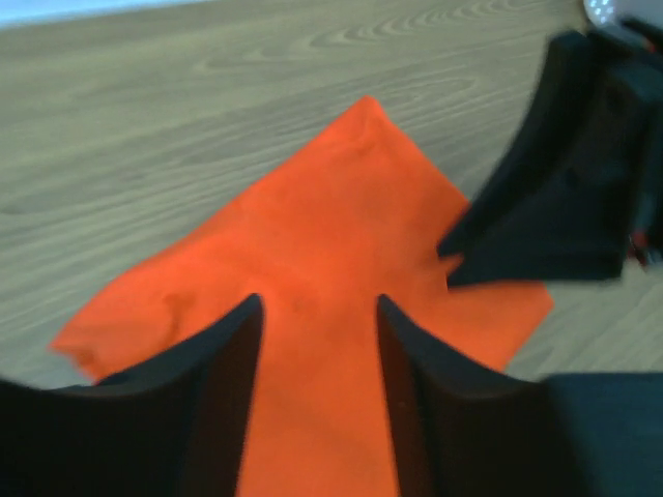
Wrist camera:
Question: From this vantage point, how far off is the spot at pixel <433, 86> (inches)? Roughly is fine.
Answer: I'd estimate 14 in.

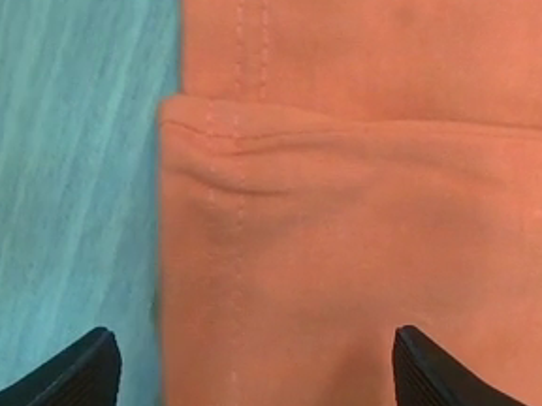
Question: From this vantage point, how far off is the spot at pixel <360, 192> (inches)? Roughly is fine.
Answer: I'd estimate 6 in.

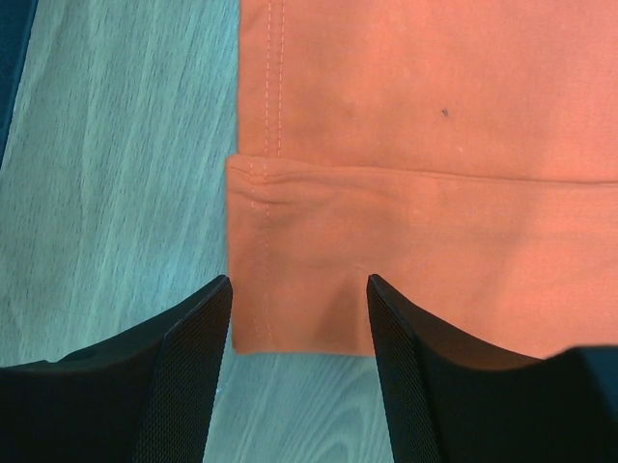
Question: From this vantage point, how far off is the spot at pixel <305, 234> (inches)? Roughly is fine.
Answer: I'd estimate 7 in.

